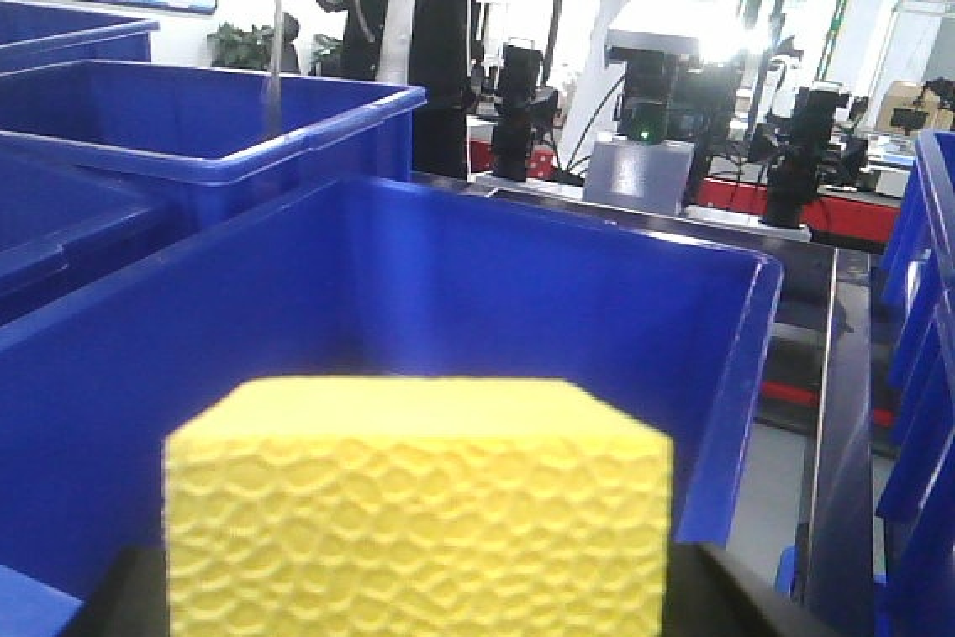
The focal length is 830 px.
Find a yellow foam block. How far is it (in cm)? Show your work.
Location: (419, 562)
Endpoints: (170, 592), (661, 592)
Size in the image = 661 - 170 = 491 px
Real size ~ 5.0 cm
Depth = focal length * real size / size in the image = 830 * 5.0 / 491 = 8.5 cm
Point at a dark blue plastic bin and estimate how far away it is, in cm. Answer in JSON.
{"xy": [172, 130], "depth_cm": 96.3}
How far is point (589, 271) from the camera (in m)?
0.629
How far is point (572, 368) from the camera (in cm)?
66.7
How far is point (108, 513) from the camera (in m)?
0.508
